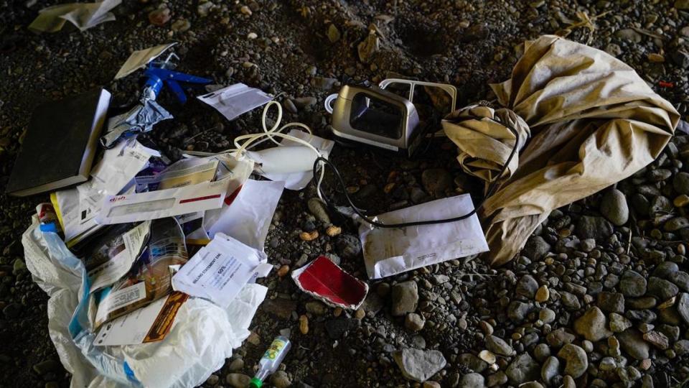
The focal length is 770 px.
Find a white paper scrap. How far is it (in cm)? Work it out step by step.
Location: (422, 237)
Edge pixels: (364, 253), (478, 221)
Size in pixels = sqrt((478 - 364)^2 + (253 - 221)^2) = 118 px
Physical size: about 21.3 cm
Distance = focal length * physical size / size in pixels = 770 * 21.3 / 118 = 139.0 cm
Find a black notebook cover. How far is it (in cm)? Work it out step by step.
Location: (59, 144)
Edge pixels: (18, 195), (103, 89)
Size in pixels = sqrt((103 - 18)^2 + (195 - 89)^2) = 136 px
Physical size: about 26.8 cm
Distance = focal length * physical size / size in pixels = 770 * 26.8 / 136 = 151.7 cm
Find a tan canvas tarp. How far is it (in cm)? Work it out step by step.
Location: (563, 134)
Edge pixels: (481, 210), (636, 74)
Size in pixels = sqrt((636 - 481)^2 + (210 - 74)^2) = 206 px
Physical size: about 37.1 cm
Distance = focal length * physical size / size in pixels = 770 * 37.1 / 206 = 138.7 cm
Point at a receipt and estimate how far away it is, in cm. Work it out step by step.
Location: (221, 270)
Edge pixels: (172, 286), (265, 256)
Size in pixels = sqrt((265 - 172)^2 + (286 - 256)^2) = 98 px
Physical size: about 16.6 cm
Distance = focal length * physical size / size in pixels = 770 * 16.6 / 98 = 130.4 cm
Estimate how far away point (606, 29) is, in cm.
163.8
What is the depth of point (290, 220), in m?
1.441
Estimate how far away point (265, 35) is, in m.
1.722
